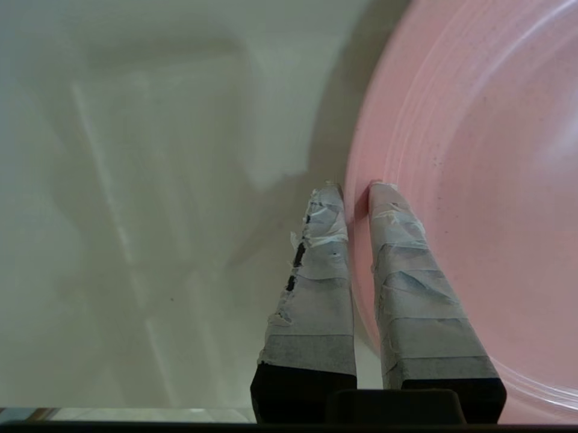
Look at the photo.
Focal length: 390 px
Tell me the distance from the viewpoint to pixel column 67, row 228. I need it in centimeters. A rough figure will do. around 16 cm
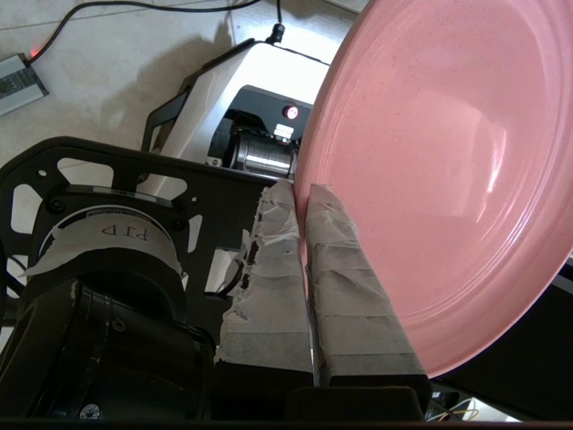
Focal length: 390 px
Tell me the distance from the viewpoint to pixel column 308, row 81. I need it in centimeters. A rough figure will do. around 85 cm
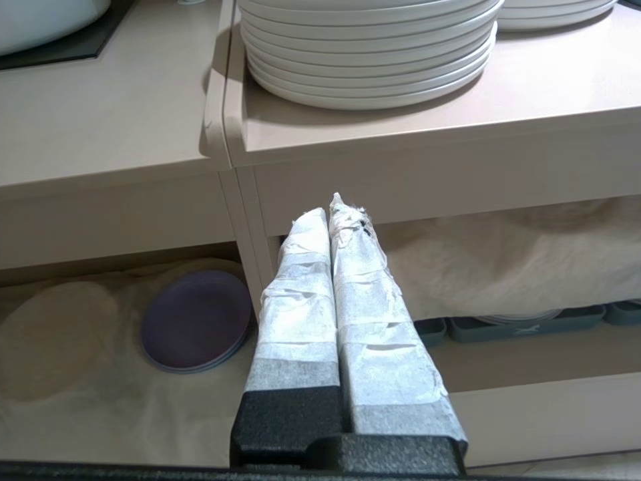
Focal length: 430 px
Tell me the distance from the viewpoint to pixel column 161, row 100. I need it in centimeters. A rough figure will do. around 42 cm
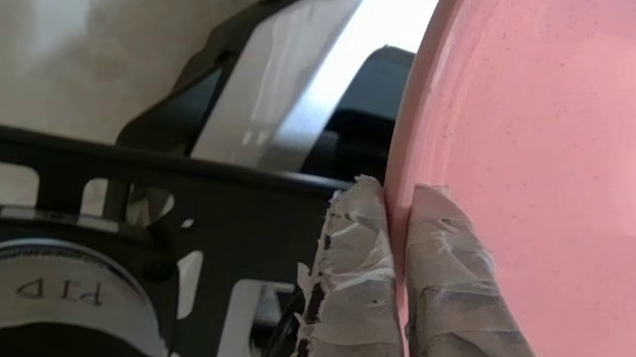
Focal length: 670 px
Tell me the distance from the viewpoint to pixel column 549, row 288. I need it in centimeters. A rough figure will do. around 18 cm
